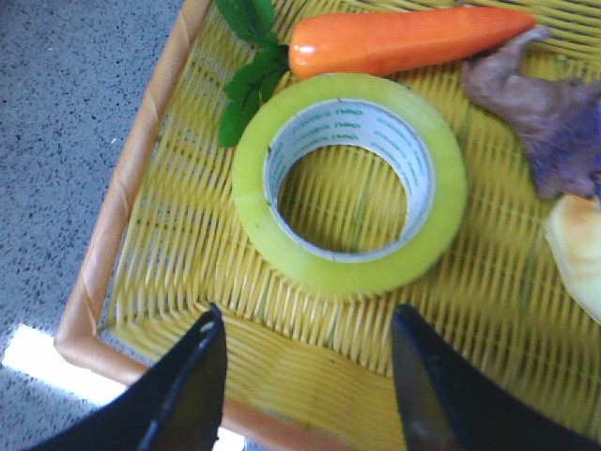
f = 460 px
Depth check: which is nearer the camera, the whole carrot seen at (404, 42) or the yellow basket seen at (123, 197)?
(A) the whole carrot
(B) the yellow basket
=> (B)
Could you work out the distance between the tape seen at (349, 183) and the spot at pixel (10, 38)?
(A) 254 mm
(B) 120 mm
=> (A)
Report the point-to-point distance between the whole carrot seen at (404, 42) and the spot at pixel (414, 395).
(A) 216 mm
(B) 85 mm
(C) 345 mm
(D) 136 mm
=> (A)
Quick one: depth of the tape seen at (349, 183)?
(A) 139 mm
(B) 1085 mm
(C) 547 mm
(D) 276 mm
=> (D)
